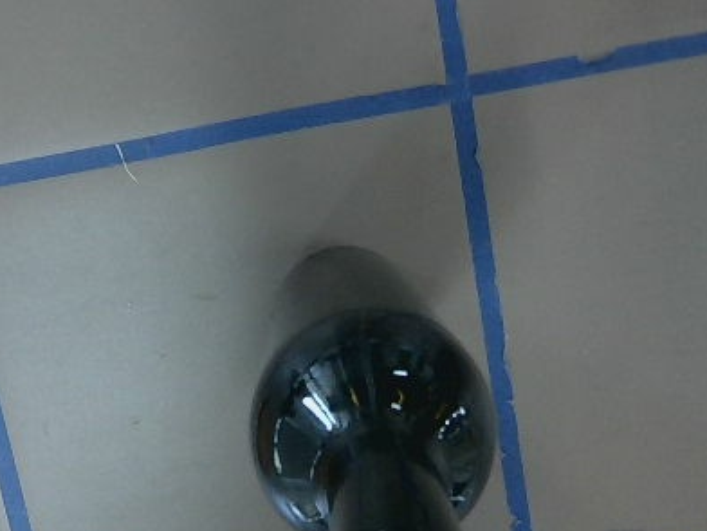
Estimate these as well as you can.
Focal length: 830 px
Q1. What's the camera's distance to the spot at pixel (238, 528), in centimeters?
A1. 40.9 cm.

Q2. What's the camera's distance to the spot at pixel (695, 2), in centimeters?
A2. 38.1 cm.

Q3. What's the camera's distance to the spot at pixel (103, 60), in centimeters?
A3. 36.7 cm.

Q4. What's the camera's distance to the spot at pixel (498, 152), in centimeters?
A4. 38.6 cm.

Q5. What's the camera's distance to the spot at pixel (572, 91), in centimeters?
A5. 38.4 cm.

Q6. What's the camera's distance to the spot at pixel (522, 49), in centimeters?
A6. 37.9 cm.

